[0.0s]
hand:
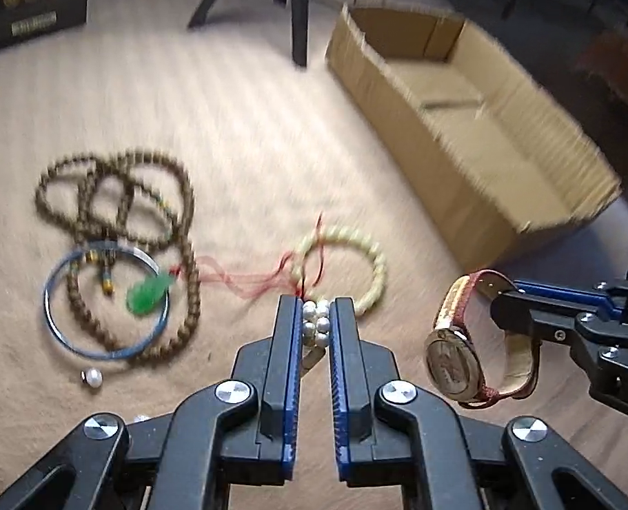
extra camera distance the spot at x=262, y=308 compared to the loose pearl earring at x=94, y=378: 0.05 m
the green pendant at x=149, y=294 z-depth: 0.22 m
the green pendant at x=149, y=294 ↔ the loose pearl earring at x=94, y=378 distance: 0.06 m
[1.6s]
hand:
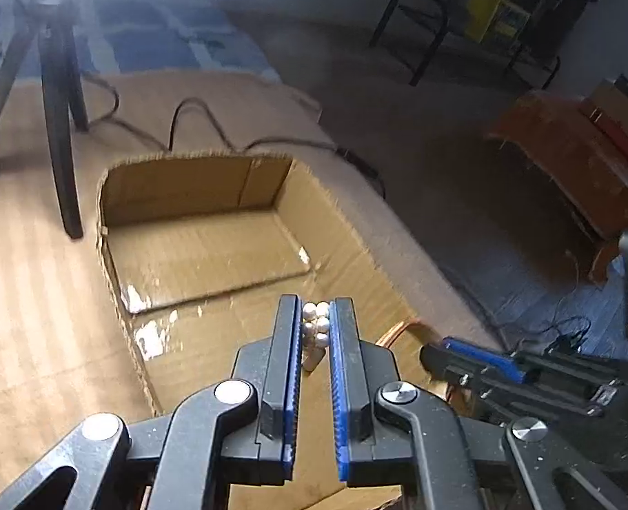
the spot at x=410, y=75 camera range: 1.71 m
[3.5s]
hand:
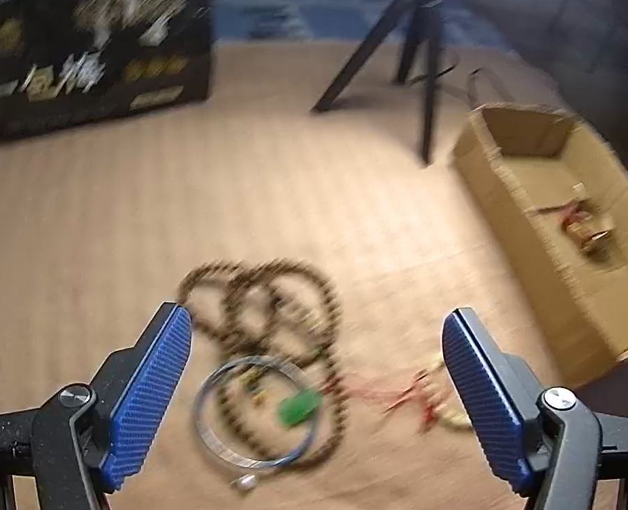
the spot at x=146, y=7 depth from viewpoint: 0.29 m
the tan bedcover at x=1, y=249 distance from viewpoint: 0.26 m
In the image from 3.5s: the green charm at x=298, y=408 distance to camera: 0.25 m
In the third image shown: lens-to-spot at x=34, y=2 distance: 0.24 m
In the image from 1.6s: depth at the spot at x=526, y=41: 1.93 m
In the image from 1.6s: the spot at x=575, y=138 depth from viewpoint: 1.26 m
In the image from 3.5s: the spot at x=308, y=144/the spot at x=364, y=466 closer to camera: the spot at x=364, y=466
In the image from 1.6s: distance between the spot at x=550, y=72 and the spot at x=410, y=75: 1.45 m
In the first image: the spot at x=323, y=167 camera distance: 0.30 m
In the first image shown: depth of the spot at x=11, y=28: 0.27 m
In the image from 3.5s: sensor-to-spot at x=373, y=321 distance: 0.29 m
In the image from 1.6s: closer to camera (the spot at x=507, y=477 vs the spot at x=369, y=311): the spot at x=507, y=477
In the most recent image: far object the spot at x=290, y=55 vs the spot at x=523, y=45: the spot at x=523, y=45
